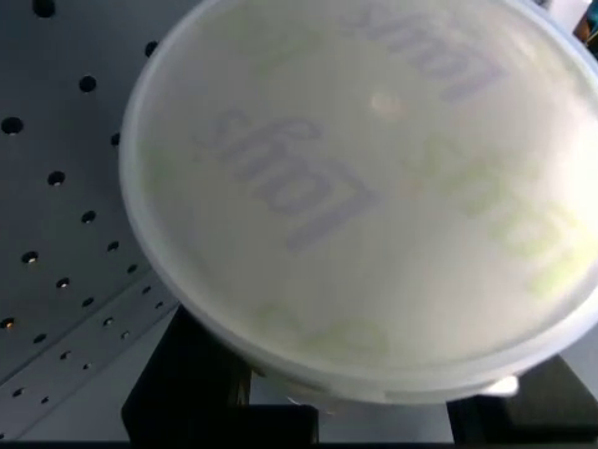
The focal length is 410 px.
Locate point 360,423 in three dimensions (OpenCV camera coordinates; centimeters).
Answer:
(3.4, 10.8, 22.0)

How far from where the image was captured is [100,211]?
167mm

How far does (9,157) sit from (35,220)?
29mm

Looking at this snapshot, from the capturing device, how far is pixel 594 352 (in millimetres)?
237

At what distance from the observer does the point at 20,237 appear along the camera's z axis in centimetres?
14.7

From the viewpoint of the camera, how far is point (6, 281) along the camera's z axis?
0.511 ft

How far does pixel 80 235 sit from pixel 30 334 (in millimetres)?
57

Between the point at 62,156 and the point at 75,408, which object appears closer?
the point at 62,156

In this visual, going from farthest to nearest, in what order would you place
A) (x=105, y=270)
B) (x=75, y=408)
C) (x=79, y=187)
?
(x=75, y=408)
(x=105, y=270)
(x=79, y=187)

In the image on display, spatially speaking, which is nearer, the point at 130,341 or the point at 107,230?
the point at 107,230

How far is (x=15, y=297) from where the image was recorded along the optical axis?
0.537 ft

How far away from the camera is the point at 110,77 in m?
0.13

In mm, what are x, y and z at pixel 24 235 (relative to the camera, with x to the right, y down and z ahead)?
(-98, 4, 148)

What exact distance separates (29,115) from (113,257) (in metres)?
0.08

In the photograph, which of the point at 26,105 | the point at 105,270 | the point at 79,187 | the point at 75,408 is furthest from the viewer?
the point at 75,408

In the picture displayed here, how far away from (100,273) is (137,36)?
0.11 metres

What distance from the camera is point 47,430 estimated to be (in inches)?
9.04

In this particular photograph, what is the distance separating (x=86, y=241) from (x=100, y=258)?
0.049 feet

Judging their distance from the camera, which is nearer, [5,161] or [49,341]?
[5,161]

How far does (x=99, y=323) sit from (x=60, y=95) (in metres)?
0.13

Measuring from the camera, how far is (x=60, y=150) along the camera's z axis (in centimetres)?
13.7

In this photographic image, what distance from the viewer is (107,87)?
0.14 metres

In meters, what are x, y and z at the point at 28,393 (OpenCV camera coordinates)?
(-0.137, 0.086, 0.209)
